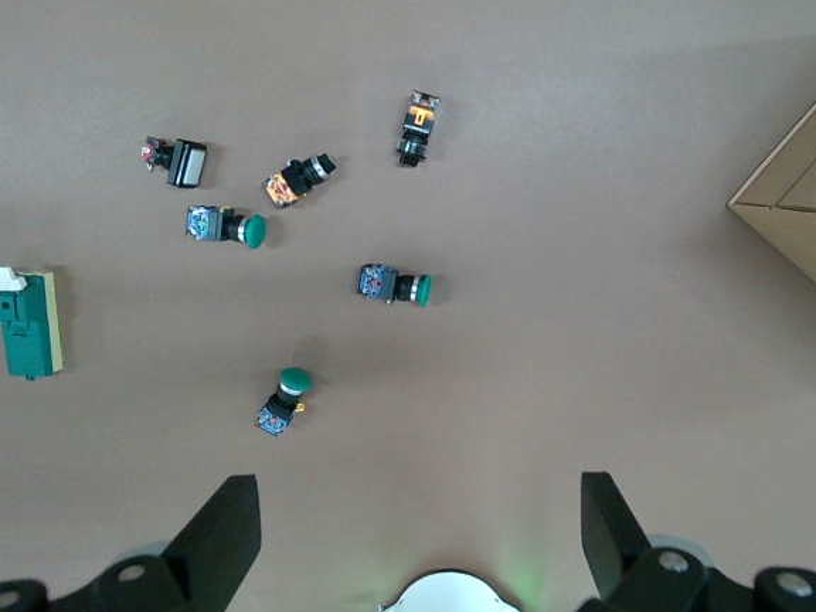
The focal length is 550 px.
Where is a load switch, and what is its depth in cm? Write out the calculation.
Position in the image: (27, 323)
Opposite edges: (24, 272), (36, 379)
Span in the image = √((36 - 24)² + (379 - 272)²) = 108 px
Actual span ≈ 12.5 cm
Distance from the camera = focal length × actual span / span in the image = 550 × 12.5 / 108 = 63.7 cm
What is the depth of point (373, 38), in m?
0.59
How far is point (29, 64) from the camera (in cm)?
59.2
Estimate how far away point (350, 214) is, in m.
0.62
